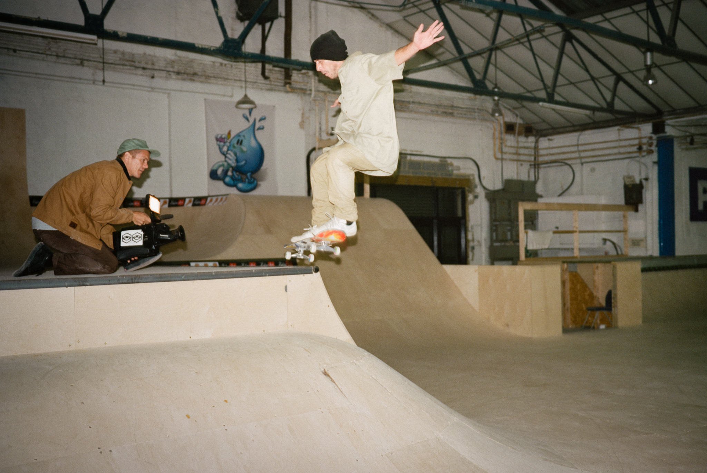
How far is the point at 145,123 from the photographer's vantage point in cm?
1023

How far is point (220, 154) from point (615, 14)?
8.56 meters

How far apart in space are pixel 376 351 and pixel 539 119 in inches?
462

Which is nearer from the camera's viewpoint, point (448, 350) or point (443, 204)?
point (448, 350)

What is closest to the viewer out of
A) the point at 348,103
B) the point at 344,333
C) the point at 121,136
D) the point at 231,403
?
the point at 231,403

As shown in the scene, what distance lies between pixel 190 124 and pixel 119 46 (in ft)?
6.36

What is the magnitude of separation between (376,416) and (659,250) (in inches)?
516

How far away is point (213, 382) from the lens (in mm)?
2938

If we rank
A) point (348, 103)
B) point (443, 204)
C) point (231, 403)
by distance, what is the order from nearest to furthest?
point (231, 403)
point (348, 103)
point (443, 204)

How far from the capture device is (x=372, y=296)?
23.7 ft

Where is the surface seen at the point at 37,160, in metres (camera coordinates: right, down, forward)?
(-5.61, -1.36, 9.17)

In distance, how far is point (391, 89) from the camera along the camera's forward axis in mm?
3469

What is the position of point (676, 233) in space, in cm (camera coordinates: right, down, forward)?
(857, -9, 1370)

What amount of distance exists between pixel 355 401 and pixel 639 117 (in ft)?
44.6

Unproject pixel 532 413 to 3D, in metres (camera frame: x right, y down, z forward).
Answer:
(1.42, 1.41, 4.10)

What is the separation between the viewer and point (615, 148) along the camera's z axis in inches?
566

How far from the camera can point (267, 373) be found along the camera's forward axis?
313 cm

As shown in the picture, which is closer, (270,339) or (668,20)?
(270,339)

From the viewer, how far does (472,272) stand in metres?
7.98

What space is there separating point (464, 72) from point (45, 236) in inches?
497

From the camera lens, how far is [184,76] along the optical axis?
35.2 feet

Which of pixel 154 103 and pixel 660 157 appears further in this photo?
pixel 660 157

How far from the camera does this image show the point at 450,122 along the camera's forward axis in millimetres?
14625
